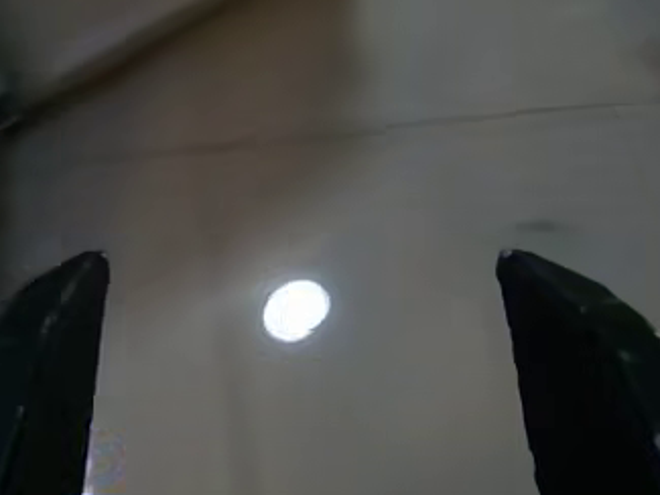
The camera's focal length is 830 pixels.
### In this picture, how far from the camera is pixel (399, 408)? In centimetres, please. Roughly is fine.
84 cm.

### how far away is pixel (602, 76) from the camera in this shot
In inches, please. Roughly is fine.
39 in.

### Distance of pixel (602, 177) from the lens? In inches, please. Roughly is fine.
37 in.

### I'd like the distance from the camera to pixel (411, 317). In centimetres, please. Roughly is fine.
87 cm.

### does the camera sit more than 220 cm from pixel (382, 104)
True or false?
False.

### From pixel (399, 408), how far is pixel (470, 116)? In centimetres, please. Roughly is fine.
35 cm.

